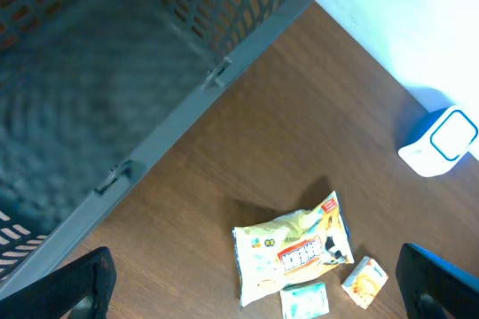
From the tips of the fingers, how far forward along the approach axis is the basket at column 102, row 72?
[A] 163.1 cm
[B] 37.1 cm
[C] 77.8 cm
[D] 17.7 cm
B
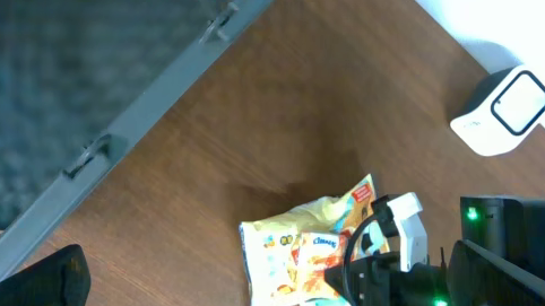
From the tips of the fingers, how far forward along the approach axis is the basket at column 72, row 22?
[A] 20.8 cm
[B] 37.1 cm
B
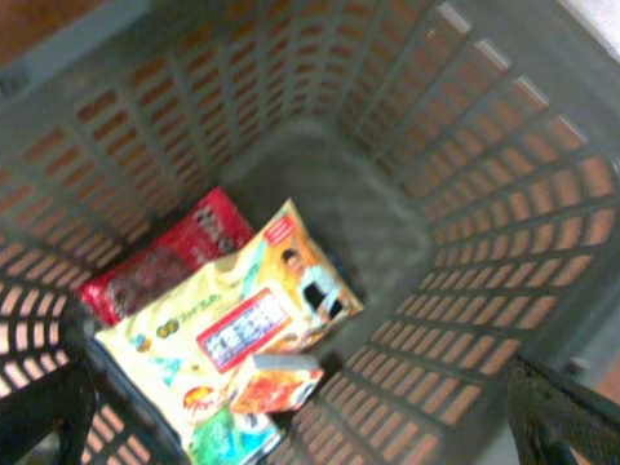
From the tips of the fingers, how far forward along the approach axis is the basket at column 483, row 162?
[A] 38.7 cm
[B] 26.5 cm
B
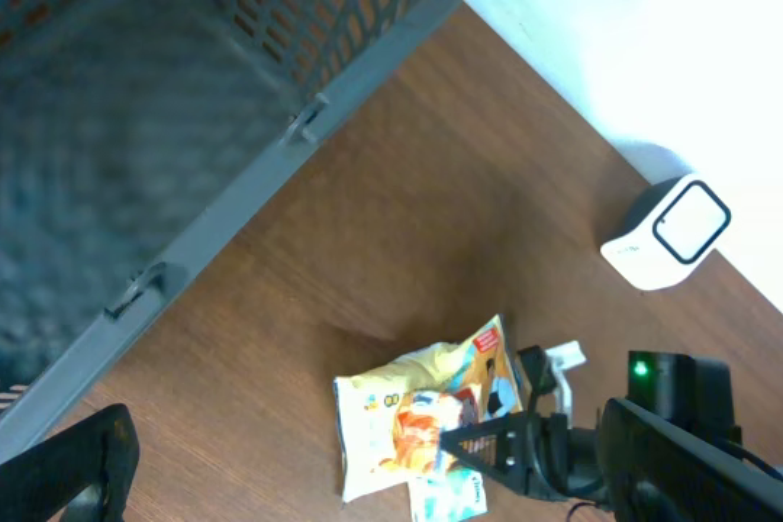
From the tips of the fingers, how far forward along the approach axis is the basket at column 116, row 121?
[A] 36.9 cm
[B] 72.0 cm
A
